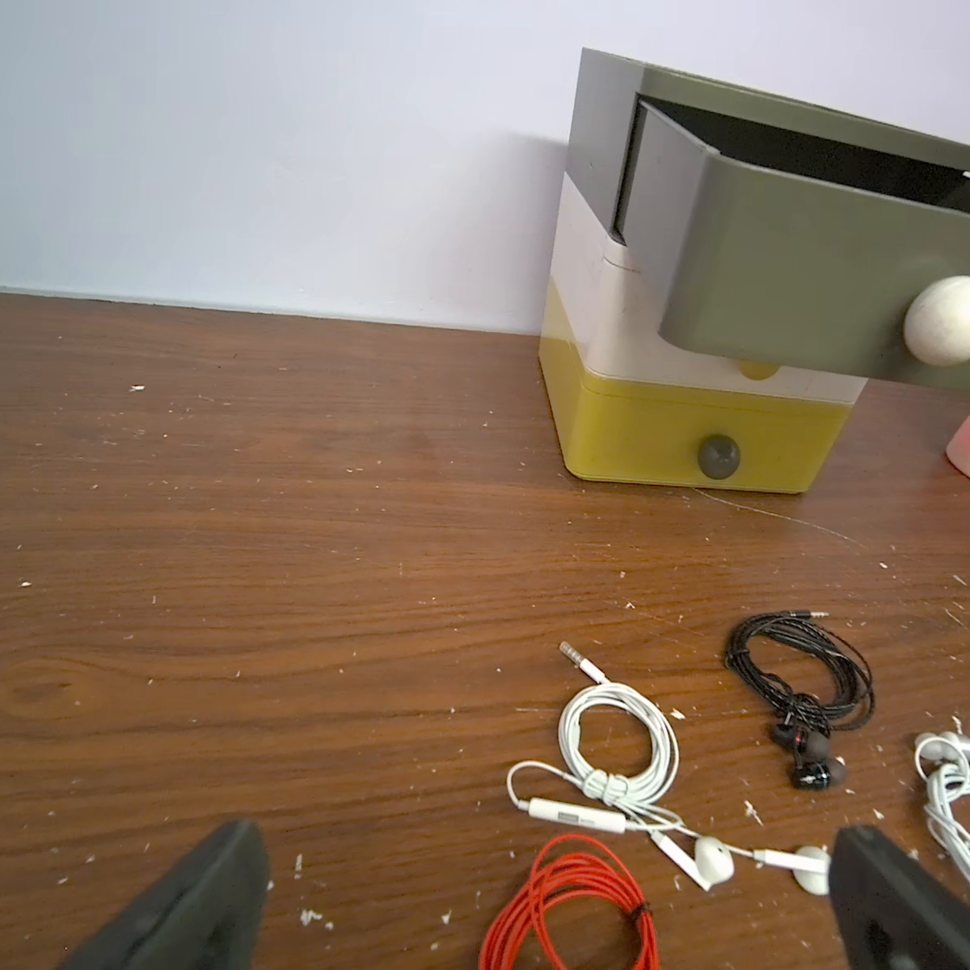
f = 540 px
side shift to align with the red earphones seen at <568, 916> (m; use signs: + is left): -0.003
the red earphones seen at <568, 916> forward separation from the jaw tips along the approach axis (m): 0.051
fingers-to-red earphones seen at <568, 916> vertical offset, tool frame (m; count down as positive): +0.113
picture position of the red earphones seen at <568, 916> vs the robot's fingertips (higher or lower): lower
